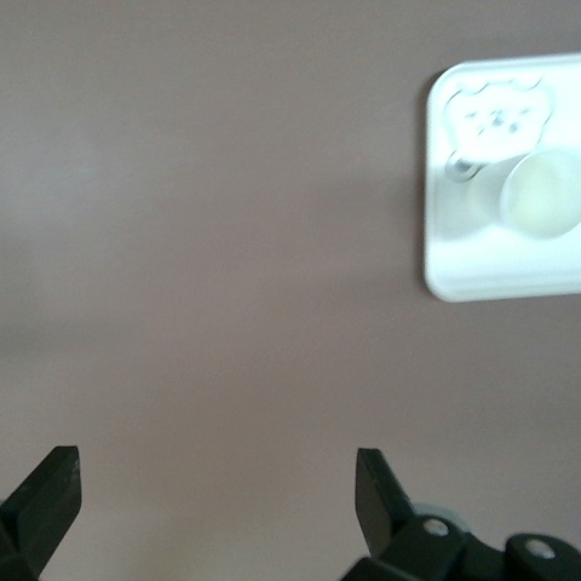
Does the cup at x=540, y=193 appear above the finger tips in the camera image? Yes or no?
Yes.
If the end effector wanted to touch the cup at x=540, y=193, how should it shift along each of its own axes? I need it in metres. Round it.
It's 0.28 metres right, 0.13 metres up and 0.28 metres forward.
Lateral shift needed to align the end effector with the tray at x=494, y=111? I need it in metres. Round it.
About 0.24 metres right, I think.
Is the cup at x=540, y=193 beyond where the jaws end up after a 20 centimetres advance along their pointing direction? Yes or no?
Yes
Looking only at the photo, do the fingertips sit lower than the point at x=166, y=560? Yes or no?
No.
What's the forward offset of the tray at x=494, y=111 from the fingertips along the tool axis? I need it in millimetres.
The tray at x=494, y=111 is 294 millimetres ahead.
